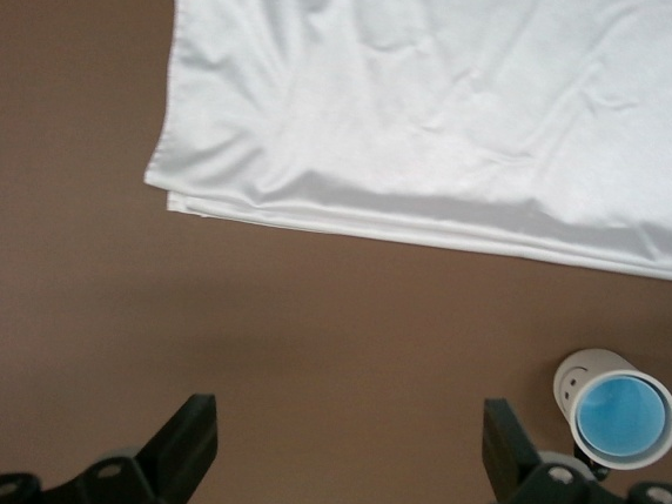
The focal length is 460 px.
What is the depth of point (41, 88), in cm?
56.0
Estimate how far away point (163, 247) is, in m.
0.554
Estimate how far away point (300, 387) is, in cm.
54.3
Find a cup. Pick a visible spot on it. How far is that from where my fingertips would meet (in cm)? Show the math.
Where the fingertips would meet: at (351, 419), depth ≈ 16.4 cm
Cup: at (619, 411), depth ≈ 46.3 cm
Forward = object depth − fingertip depth = 46.3 − 16.4 = 29.9 cm
Right of the fingertips ≈ 25.6 cm
Down from the fingertips ≈ 10.7 cm
Total distance = √(forward² + right² + down²) = √(29.9² + 25.6² + 10.7²) = 40.8 cm
